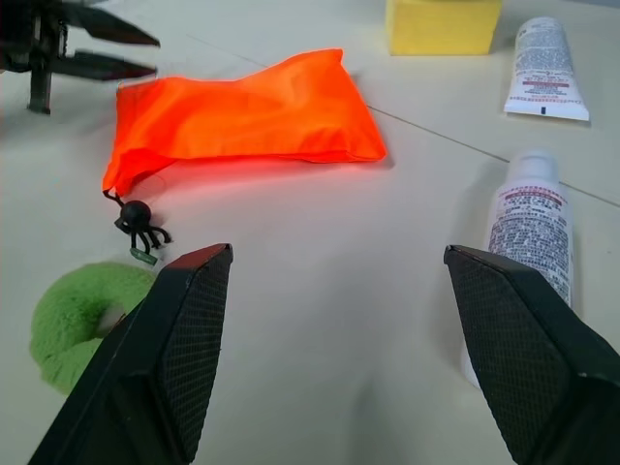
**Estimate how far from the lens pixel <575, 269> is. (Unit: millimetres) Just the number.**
196

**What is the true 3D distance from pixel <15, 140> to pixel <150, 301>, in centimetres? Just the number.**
31.9

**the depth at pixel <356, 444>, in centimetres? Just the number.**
14.1

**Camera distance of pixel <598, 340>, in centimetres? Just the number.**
6.0

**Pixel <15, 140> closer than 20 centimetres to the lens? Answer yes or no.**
no

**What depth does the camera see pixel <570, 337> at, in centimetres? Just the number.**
6.1

